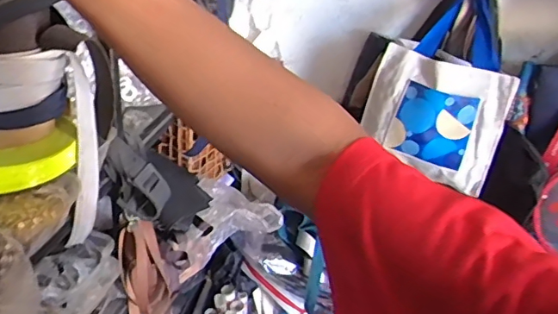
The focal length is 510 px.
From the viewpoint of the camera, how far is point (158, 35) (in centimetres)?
29.8

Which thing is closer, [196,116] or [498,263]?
[498,263]

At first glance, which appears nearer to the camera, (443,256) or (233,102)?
(443,256)

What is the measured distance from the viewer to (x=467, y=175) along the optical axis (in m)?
1.044

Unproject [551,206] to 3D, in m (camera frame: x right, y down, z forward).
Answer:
(0.567, 0.103, 1.062)

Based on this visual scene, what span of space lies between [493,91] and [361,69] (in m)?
0.282

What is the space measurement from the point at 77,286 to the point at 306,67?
2.382ft

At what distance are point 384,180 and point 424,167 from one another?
2.655ft

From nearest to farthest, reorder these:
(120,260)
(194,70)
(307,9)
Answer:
1. (194,70)
2. (120,260)
3. (307,9)

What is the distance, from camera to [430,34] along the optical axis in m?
1.073

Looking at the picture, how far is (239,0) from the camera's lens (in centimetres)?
86.2

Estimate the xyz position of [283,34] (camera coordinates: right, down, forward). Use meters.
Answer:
(0.011, -0.277, 1.154)

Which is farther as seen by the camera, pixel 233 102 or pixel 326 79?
pixel 326 79

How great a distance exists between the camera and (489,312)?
0.250 meters

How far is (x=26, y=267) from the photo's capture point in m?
0.451

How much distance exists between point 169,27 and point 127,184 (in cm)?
42.5

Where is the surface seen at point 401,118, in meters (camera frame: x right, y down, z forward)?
(0.245, -0.077, 1.021)

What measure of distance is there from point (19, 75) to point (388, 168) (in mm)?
397

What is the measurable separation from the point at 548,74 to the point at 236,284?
2.777ft

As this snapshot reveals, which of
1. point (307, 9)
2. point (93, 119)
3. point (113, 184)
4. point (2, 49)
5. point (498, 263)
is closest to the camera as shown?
point (498, 263)

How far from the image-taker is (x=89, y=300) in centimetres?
69.6

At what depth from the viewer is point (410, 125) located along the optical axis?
3.348 ft

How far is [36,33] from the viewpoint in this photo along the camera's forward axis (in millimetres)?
517
